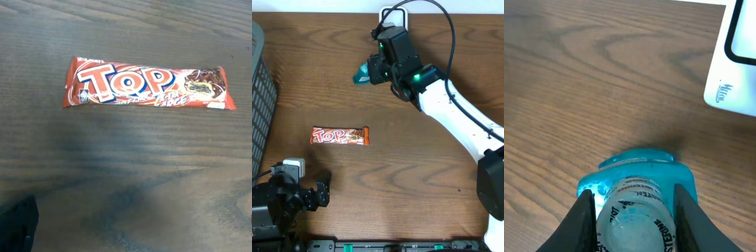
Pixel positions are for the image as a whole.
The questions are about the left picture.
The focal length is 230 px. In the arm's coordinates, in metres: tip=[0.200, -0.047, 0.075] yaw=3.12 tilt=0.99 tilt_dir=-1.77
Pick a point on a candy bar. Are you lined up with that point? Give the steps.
Candy bar: at (145, 88)
Where the gripper would land if it went straight down: (111, 226)
Error right in the picture ≈ 0.020 m
Error up in the picture ≈ 0.120 m
Picture right, in the arm's axes = (cos(yaw), sin(yaw)) = (cos(3.12), sin(3.12)) = (-1.000, 0.022)
Picture up, in the arm's axes = (-sin(yaw), cos(yaw)) = (-0.022, -1.000)
Move = error right × picture right + error up × picture up = 0.020 × (-1.000, 0.022) + 0.120 × (-0.022, -1.000) = (-0.023, -0.120) m
Target = tip + move = (0.200, -0.047) + (-0.023, -0.120) = (0.177, -0.167) m
Length of the move = √((-0.023)² + (-0.120)²) = 0.122 m
Lined up (within 0.02 m)? 0.122 ≥ 0.02, so no
